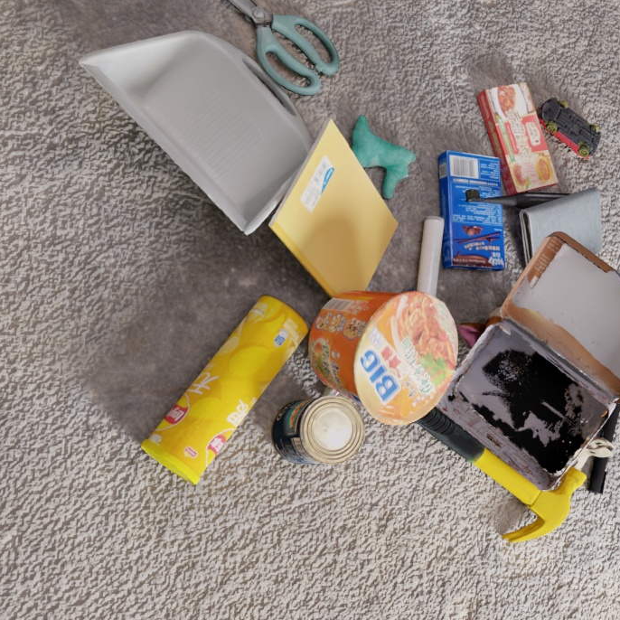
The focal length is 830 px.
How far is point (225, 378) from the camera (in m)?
0.875
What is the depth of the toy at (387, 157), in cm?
106.4
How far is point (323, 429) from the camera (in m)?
0.888
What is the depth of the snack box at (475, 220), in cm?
111.2
